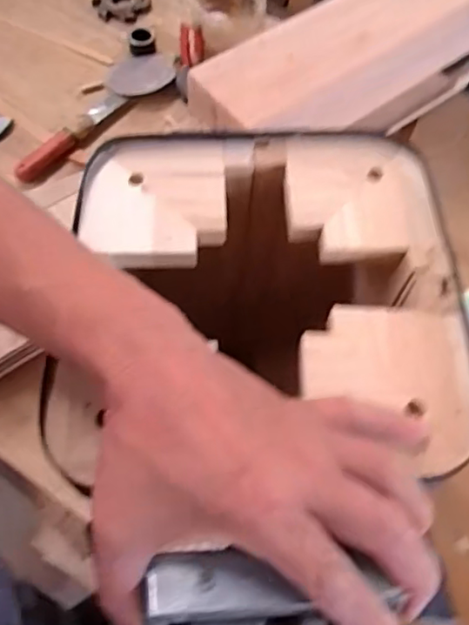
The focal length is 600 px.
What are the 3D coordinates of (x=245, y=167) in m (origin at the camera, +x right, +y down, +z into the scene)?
(0.008, -0.106, 0.417)

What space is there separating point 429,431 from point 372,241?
12.1 cm

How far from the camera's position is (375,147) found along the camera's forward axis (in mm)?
426

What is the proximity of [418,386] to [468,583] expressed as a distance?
1.322 ft

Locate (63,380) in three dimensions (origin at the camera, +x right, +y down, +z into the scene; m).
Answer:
(-0.096, 0.035, 0.346)

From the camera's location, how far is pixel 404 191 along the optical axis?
41.0 centimetres

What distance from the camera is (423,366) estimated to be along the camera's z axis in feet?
1.176

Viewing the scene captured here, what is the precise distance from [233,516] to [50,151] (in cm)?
70.1

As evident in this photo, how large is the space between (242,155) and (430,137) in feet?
1.885

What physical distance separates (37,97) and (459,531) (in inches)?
31.71

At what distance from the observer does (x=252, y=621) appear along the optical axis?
0.956ft

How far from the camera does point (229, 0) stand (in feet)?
2.899

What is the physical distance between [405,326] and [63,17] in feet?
2.896

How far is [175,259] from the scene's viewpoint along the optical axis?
0.393 m

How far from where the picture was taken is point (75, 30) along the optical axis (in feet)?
3.106

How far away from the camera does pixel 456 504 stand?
70.1 centimetres

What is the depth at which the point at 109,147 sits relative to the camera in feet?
1.340

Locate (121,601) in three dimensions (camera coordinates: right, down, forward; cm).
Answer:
(-5.0, 12.0, 28.5)
